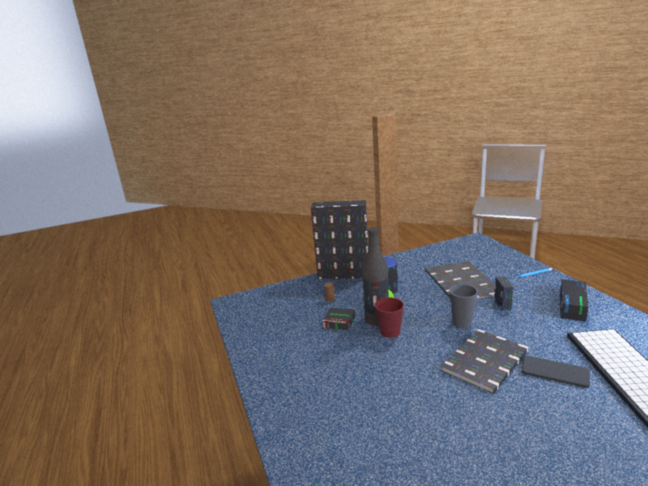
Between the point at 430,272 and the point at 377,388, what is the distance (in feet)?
2.059

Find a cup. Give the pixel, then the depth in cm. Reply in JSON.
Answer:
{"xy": [390, 319], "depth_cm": 129.5}

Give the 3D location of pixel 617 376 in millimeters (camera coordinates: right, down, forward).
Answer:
(696, 316, 1087)

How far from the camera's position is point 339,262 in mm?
1662

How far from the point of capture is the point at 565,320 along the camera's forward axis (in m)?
1.338

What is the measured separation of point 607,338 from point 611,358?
86mm

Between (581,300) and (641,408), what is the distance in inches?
15.68

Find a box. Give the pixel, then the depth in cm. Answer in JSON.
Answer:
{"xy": [339, 238], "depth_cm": 162.5}

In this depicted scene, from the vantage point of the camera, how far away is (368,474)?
0.917m

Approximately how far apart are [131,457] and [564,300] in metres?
1.877

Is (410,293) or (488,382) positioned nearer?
(488,382)

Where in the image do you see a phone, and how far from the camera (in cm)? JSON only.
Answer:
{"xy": [556, 371], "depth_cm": 113.2}

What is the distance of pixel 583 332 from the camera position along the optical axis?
1.251m

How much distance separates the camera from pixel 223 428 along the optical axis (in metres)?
2.150

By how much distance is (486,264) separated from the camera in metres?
1.699

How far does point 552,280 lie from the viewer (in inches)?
61.07

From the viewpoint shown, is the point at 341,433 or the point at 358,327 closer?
the point at 341,433

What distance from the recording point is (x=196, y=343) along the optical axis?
2.800 metres

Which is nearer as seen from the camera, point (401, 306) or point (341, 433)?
point (341, 433)

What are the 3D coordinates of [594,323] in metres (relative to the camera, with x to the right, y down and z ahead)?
(0.773, 0.230, 1.312)
